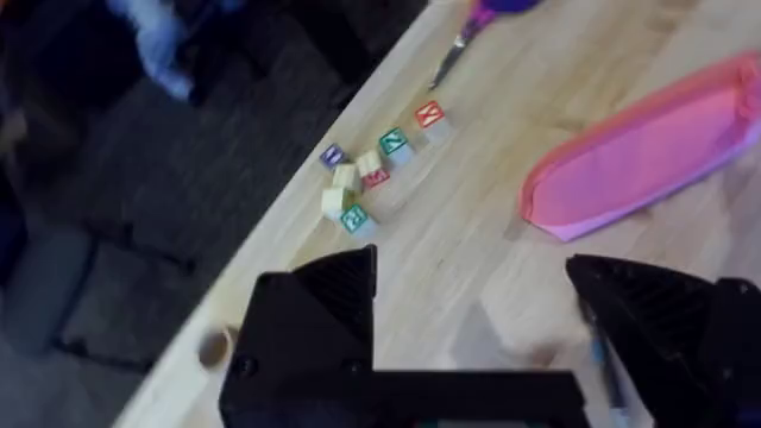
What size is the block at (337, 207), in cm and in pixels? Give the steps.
True size: about 4.1 cm
Opposite edges: (337, 188), (337, 220)
Size in the image = 220 - 188 = 32 px
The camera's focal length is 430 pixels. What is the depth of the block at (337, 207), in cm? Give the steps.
Distance from the camera = focal length * true size / size in the image = 430 * 4.1 / 32 = 55.1 cm
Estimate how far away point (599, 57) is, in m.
0.489
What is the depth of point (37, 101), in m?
2.601
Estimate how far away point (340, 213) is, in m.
0.543
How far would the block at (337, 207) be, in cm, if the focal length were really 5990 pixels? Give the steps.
Distance from the camera = focal length * true size / size in the image = 5990 * 4.1 / 32 = 767.5 cm
